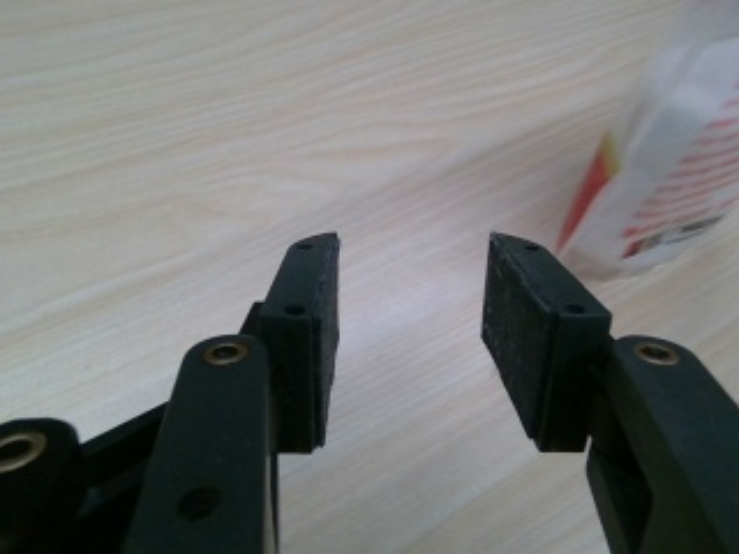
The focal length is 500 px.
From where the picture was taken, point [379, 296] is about 18.5 centimetres away.
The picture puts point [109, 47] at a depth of 25.8 centimetres.
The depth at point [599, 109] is 26.4 centimetres.
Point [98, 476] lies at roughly 6.6 centimetres from the camera.
